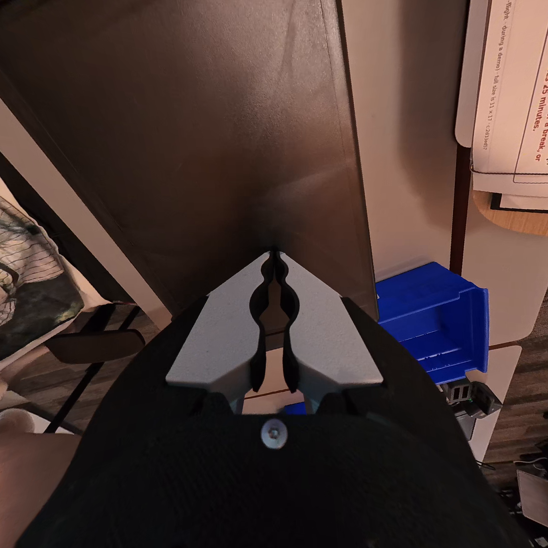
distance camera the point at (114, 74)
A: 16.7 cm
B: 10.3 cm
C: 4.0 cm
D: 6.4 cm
B: 10.3 cm

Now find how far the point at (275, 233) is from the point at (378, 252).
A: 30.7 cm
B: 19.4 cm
A: 30.7 cm

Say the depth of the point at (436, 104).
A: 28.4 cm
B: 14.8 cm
A: 28.4 cm

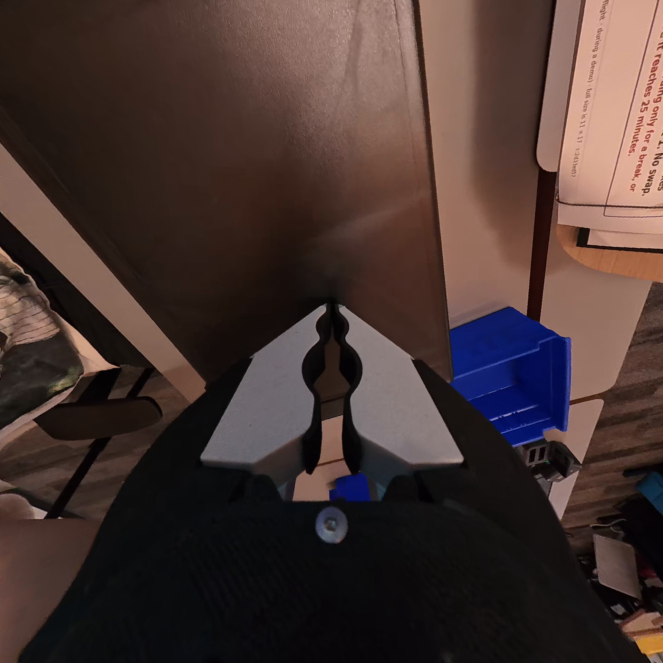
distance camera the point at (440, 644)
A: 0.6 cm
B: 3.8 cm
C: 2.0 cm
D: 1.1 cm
B: 3.8 cm

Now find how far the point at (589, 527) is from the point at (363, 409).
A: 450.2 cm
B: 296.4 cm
A: 450.2 cm

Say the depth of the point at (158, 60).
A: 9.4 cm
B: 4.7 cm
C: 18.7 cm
A: 9.4 cm

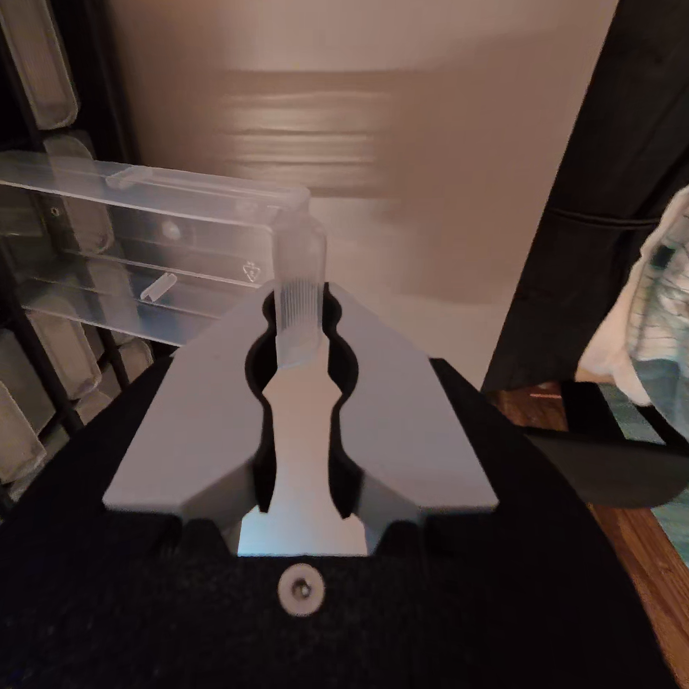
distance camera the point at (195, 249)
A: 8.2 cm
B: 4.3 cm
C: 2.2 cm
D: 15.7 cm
D: 15.7 cm

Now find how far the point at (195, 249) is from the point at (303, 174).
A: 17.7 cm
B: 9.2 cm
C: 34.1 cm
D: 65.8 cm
B: 9.2 cm

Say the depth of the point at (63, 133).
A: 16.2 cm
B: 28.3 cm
A: 16.2 cm

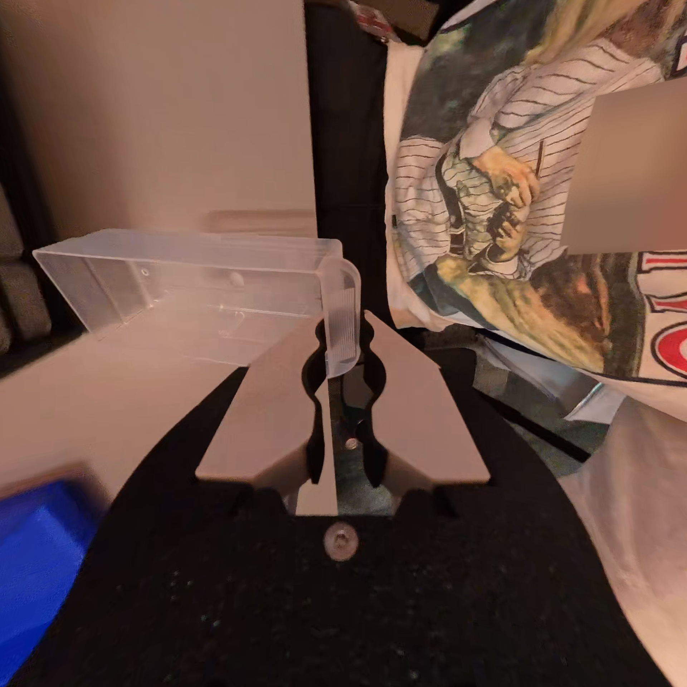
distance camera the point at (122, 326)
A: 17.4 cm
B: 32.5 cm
A: 17.4 cm

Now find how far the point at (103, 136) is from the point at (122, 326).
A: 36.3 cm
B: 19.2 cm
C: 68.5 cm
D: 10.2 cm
B: 19.2 cm

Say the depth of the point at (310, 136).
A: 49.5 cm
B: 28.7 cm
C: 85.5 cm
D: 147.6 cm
B: 28.7 cm

